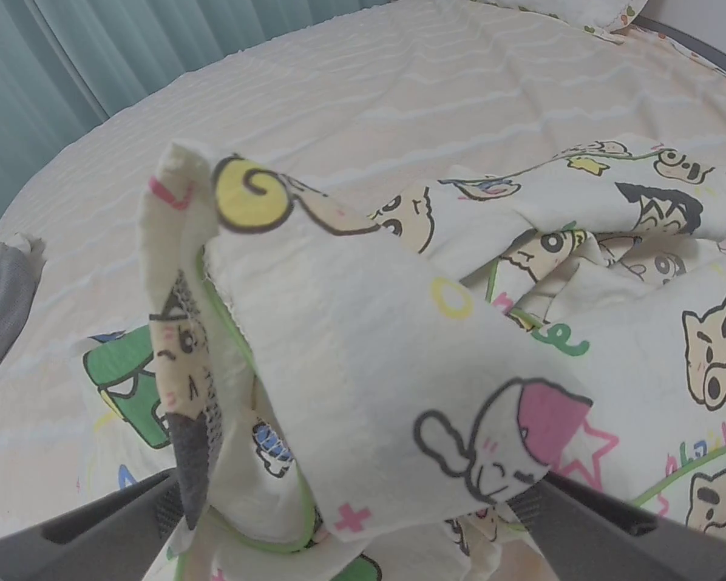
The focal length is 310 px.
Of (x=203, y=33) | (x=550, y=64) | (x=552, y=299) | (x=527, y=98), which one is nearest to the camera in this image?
(x=552, y=299)

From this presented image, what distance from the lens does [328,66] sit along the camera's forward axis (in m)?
0.444

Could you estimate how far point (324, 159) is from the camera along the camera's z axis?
254 millimetres

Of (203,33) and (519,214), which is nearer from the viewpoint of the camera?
(519,214)

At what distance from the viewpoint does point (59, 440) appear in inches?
5.69

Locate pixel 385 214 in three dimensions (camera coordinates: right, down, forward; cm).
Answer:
(1.0, -3.2, 13.4)

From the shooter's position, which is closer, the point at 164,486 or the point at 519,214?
the point at 164,486

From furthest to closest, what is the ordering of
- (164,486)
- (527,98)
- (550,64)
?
(550,64) → (527,98) → (164,486)

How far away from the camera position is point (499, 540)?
8.8cm

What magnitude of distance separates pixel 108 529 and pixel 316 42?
83.0cm

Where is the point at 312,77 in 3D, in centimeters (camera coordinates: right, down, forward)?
(-7.1, -32.2, 42.2)

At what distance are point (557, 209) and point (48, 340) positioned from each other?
0.388 meters

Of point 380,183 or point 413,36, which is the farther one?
point 413,36

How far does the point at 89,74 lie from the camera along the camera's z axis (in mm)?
863

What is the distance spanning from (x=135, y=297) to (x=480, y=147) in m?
0.293

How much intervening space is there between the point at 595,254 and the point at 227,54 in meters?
1.482

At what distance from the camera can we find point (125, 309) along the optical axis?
8.00 inches

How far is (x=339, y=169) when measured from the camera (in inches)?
9.48

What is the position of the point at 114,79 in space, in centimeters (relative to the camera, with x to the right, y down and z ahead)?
(-100.1, -90.0, 92.8)

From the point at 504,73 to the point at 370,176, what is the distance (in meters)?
0.244

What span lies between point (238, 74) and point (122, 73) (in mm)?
901

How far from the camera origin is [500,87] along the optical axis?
29.0 centimetres

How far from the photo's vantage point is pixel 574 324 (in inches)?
3.78
